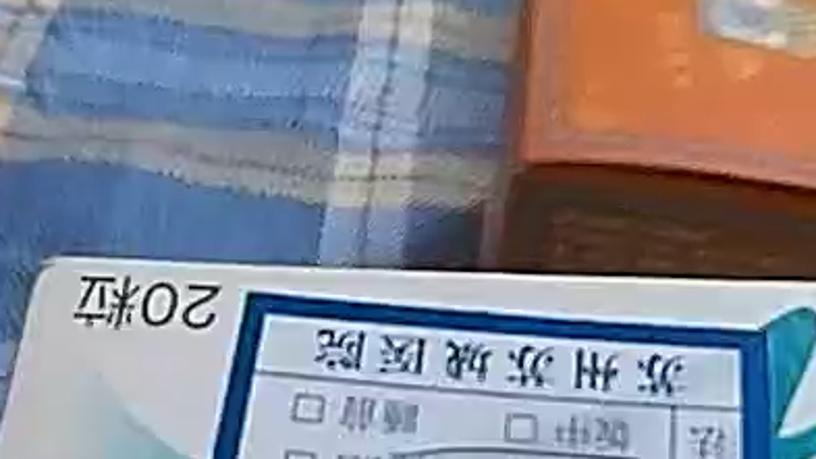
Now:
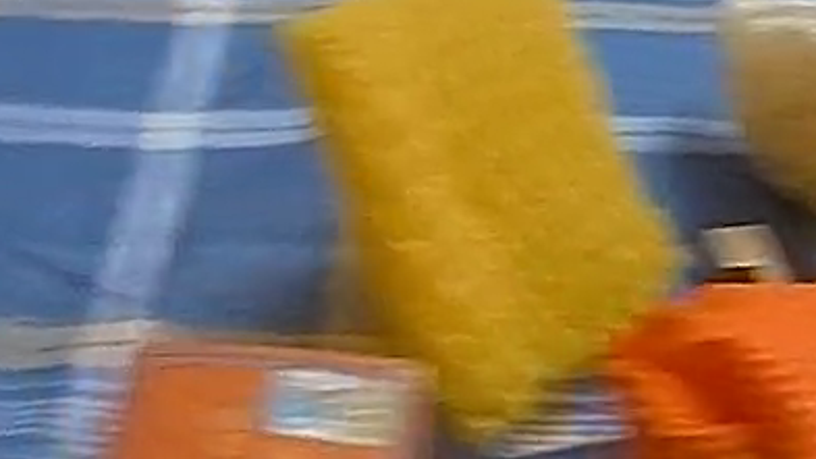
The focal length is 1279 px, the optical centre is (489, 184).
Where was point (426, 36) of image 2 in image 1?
out of view
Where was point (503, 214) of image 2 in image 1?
out of view
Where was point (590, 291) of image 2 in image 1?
out of view
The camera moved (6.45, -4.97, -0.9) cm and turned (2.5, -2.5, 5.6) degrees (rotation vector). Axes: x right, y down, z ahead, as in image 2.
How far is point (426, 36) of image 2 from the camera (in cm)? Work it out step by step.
Same point in image 1: out of view, so can't triangulate
Estimated depth ≈ 21.8 cm
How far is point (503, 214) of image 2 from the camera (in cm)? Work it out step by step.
Same point in image 1: out of view, so can't triangulate
Estimated depth ≈ 22.5 cm
